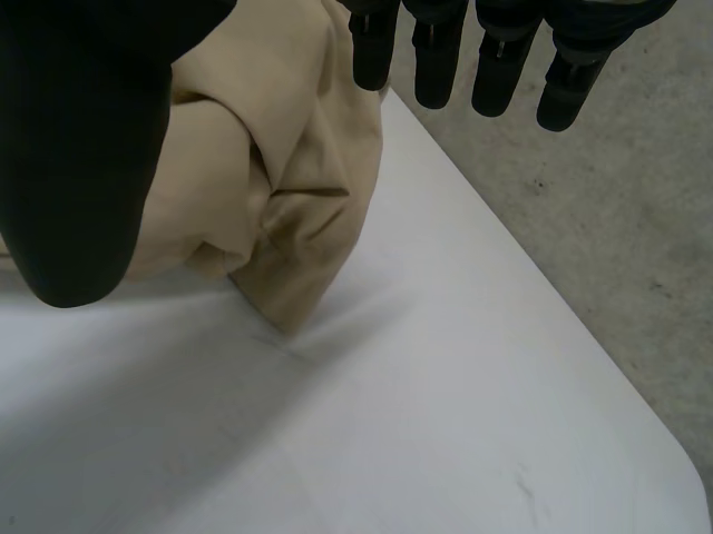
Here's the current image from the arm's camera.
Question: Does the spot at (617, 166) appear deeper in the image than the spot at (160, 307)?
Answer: yes

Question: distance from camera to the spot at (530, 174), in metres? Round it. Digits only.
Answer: 0.64

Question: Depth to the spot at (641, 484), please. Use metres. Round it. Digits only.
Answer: 0.45

